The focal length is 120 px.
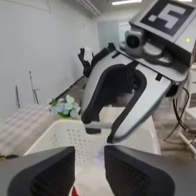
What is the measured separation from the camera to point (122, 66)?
6.04 inches

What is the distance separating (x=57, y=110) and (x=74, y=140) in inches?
8.97

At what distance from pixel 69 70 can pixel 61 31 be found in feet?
3.51

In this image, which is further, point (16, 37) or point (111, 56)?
point (16, 37)

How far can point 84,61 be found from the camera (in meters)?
2.84

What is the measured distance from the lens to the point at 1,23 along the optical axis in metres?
1.12

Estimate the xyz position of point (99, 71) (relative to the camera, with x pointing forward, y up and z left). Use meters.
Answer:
(0.159, 0.037, -0.003)

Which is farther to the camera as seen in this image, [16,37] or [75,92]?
[75,92]

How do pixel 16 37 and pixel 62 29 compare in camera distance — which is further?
pixel 62 29

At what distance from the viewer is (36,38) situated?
1.83 meters

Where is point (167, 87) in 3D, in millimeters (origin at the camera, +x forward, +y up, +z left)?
(118, 10, -76)

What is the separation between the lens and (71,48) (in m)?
3.07

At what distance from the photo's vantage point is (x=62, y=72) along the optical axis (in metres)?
2.72

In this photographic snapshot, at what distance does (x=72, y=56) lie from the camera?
3.14m

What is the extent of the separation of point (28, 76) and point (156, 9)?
2.06 m

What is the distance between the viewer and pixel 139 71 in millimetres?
139

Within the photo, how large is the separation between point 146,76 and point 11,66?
190.1 cm

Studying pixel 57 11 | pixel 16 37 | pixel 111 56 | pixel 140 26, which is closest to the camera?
pixel 140 26

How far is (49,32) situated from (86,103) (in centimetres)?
266.2

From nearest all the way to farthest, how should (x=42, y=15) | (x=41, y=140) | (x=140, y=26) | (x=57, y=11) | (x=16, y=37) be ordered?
1. (x=140, y=26)
2. (x=41, y=140)
3. (x=16, y=37)
4. (x=42, y=15)
5. (x=57, y=11)

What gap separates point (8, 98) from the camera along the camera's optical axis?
139.4cm

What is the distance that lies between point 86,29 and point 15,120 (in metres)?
4.38

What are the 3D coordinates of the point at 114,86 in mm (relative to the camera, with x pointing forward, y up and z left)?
(172, 18, -25)
